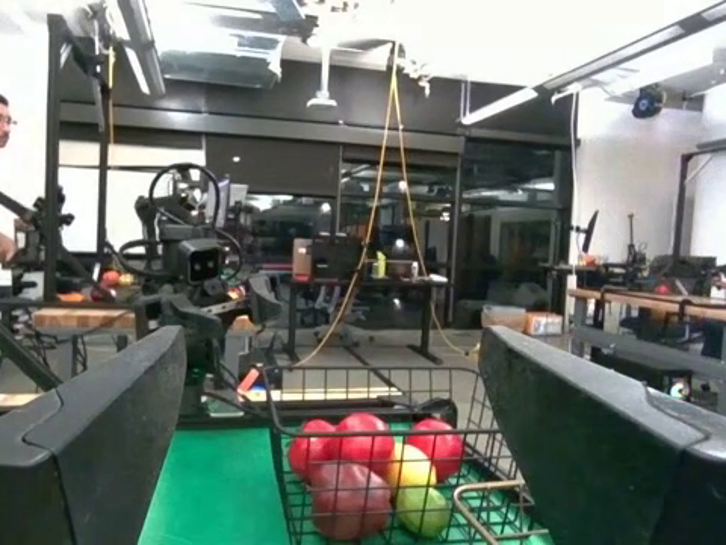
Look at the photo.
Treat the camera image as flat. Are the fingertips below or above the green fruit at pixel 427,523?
above
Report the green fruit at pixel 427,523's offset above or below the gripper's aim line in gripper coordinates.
down: 33.5cm
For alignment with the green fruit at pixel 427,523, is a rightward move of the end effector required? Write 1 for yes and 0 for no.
1
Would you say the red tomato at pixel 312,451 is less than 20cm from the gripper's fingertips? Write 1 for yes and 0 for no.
0
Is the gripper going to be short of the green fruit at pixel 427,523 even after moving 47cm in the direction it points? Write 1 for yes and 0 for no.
0
